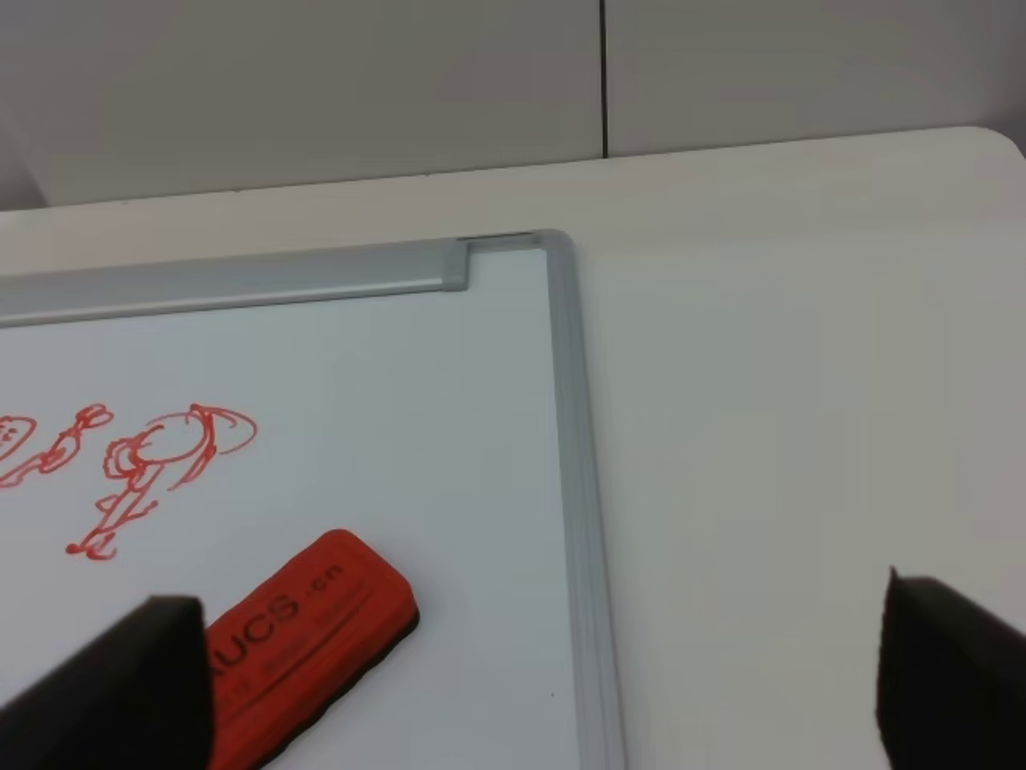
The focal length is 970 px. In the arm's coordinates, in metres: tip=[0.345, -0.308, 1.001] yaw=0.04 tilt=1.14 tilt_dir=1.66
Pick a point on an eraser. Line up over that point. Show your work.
Eraser: at (287, 644)
Spot straight below the gripper: below the image
Error right in the image ≈ -0.115 m
Error up in the image ≈ 0.140 m
Image right, in the arm's axes = (cos(yaw), sin(yaw)) = (cos(0.04), sin(0.04)) = (0.999, 0.040)
Image up, in the arm's axes = (-sin(yaw), cos(yaw)) = (-0.040, 0.999)
Move = error right × image right + error up × image up = -0.115 × (0.999, 0.040) + 0.140 × (-0.040, 0.999) = (-0.120, 0.135) m
New position = tip + move = (0.345, -0.308) + (-0.120, 0.135) = (0.225, -0.173) m
Distance to move = √((-0.120)² + 0.135²) = 0.181 m
Lined up to begin with (within 0.02 m)? 0.181 ≥ 0.02, so no
